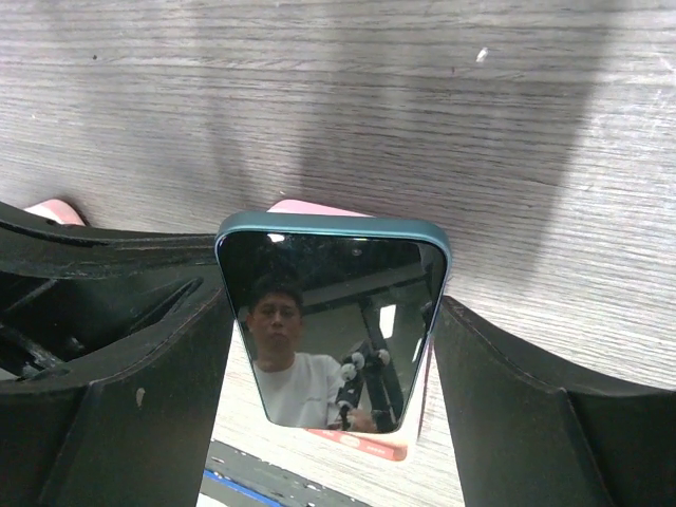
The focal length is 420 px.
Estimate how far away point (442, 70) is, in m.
0.13
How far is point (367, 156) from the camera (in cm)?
15.1
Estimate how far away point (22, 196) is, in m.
0.25
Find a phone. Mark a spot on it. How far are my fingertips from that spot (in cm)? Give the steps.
Where the fingertips would meet: at (331, 303), depth ≈ 14.9 cm
Phone: at (334, 296), depth ≈ 13.5 cm
Forward = object depth - fingertip depth = 13.5 - 14.9 = -1.4 cm
Right of the fingertips ≈ 0.1 cm
Down from the fingertips ≈ -0.4 cm
Straight-line distance = √(forward² + right² + down²) = √((-1.4)² + 0.1² + (-0.4)²) = 1.5 cm
